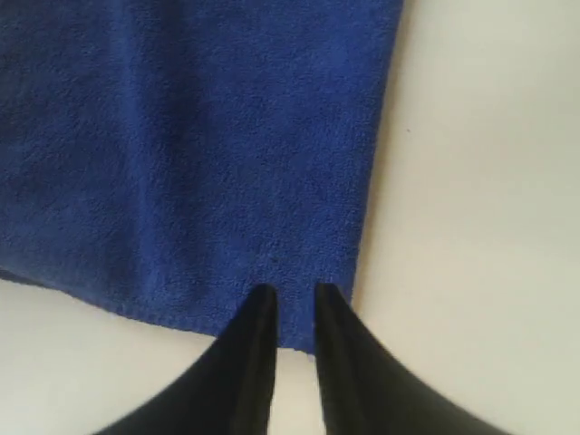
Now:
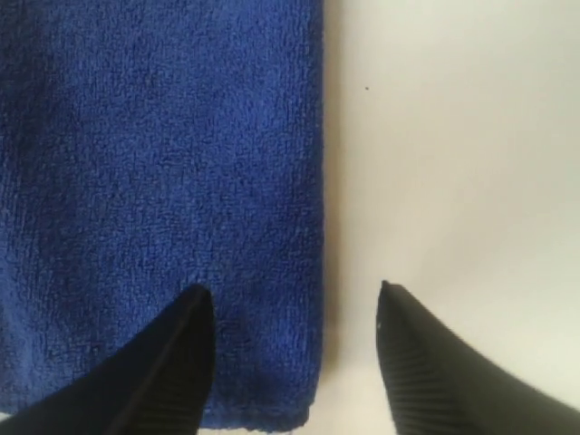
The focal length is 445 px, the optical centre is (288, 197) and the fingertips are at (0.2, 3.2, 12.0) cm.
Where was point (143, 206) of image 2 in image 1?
[244, 190]
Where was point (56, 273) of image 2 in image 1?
[182, 227]
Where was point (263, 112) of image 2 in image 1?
[336, 138]
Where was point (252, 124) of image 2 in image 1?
[327, 145]
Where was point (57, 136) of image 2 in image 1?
[196, 134]
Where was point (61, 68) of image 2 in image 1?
[204, 88]
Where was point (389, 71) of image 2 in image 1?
[426, 120]
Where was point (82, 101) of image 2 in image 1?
[215, 112]
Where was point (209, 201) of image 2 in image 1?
[288, 194]
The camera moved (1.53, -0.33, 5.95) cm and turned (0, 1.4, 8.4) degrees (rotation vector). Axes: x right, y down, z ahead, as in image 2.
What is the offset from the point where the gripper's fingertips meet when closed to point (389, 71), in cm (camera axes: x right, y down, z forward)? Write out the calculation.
In image 1: (426, 120)
Lens distortion: small
With the camera's turn undone = (426, 120) rotated by (0, -1.4, -8.4) degrees = (402, 102)
Shift in y = 102 − 71 = 31 px
Pixels from centre = 102 − 197 = -95 px
Depth = (focal length × move down − pixels from centre × move ahead) ÷ shift = (445 × (-0.33) − (-95) × 5.95) ÷ 31 = (-146.85 − (-565.25)) ÷ 31 = 418.4 ÷ 31 = 13.5 cm
Right of the camera = (x − centre x) × depth ÷ focal length = (389 − 288) × 13.5 ÷ 445 = 3.1 cm
Down from the camera = (y − centre y) × depth ÷ focal length = (71 − 197) × 13.5 ÷ 445 = -3.8 cm
From the fingertips = (right, down, depth) − fingertips = (3.1, -3.8, 13.5) − (0.2, 3.2, 12.0) = (2.9, -7.0, 1.5) cm
Is that point where the fingertips would close? no
